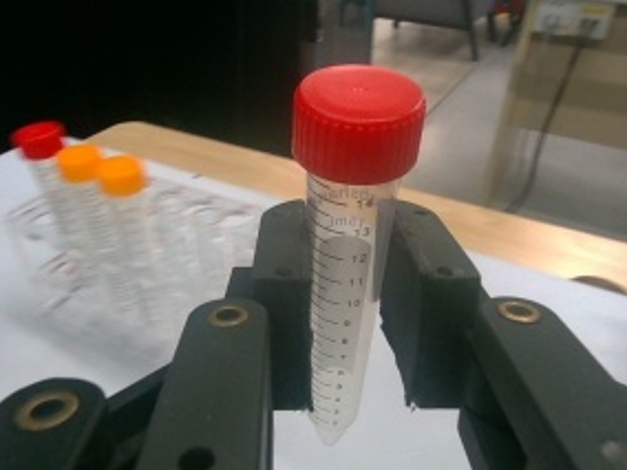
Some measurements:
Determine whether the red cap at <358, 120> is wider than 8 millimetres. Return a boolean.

True

